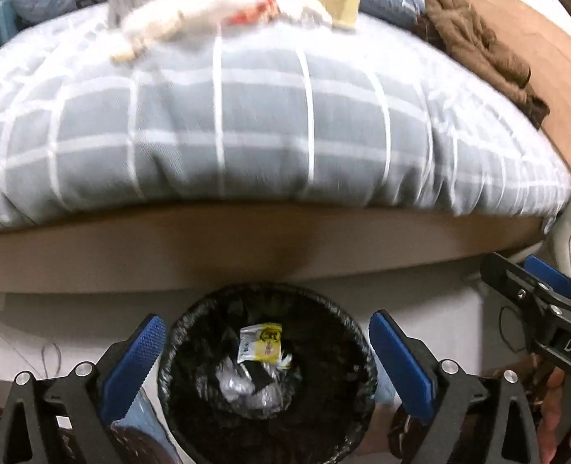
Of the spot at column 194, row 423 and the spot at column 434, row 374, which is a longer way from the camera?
the spot at column 194, row 423
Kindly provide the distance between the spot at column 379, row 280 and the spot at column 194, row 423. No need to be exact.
58 cm
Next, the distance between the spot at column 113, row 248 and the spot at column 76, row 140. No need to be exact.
12 cm
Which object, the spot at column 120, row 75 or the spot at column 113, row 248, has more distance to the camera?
the spot at column 113, row 248
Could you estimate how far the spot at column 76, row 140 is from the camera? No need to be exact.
9 cm
